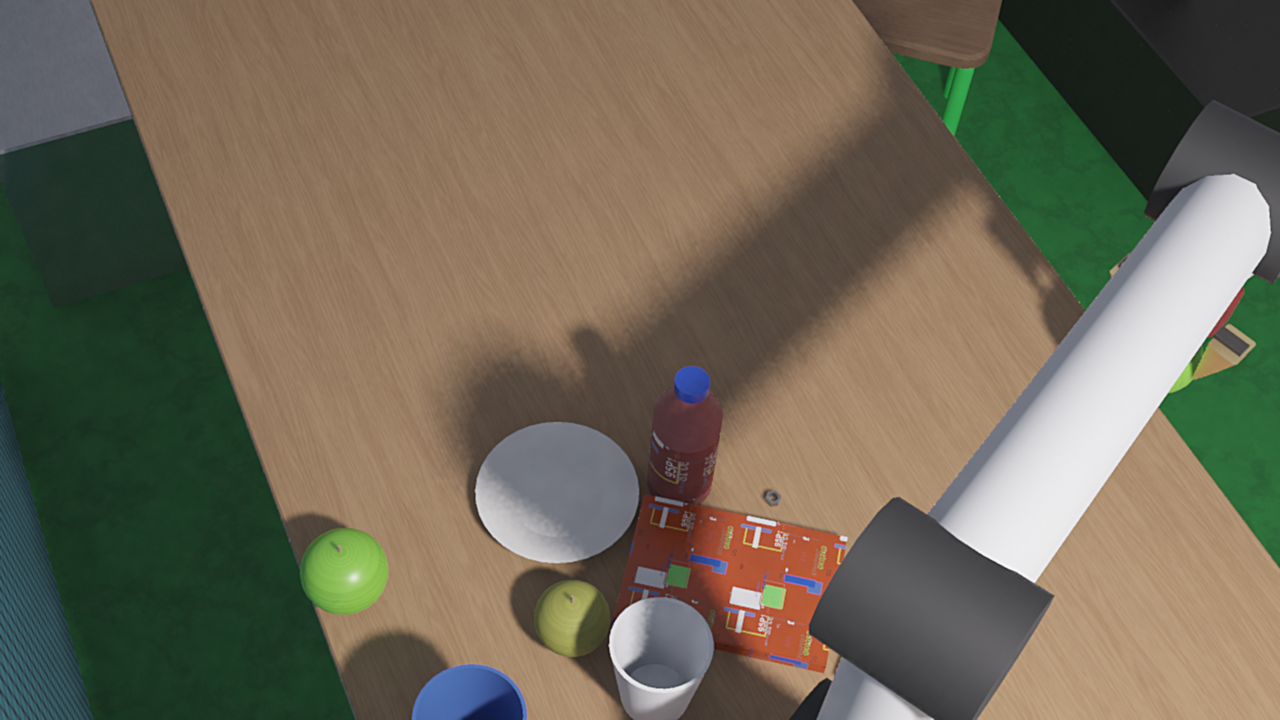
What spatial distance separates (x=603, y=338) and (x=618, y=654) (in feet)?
1.23

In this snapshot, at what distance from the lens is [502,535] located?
4.692 feet

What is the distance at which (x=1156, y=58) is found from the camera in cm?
276.7

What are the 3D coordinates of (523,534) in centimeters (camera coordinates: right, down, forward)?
(-10.5, 15.7, 143.8)

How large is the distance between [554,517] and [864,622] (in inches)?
21.67

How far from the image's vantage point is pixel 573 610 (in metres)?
1.34

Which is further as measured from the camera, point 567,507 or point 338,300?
point 338,300

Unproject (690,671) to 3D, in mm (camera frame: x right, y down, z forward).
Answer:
(43, 263, 1347)

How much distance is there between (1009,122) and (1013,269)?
145.0cm

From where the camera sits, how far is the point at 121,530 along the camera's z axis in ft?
7.99

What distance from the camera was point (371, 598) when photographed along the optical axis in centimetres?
136.5

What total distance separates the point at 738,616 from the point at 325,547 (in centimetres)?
36.1

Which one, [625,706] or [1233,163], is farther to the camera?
[625,706]

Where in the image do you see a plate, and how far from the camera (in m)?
(557,492), 1.471 m

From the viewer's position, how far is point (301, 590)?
7.847ft

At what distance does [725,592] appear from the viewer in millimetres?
1407

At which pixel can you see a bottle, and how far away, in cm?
(685, 439), 137.6 cm

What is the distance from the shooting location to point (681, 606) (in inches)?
51.44

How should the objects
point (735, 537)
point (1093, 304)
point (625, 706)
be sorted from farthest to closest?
point (735, 537), point (625, 706), point (1093, 304)
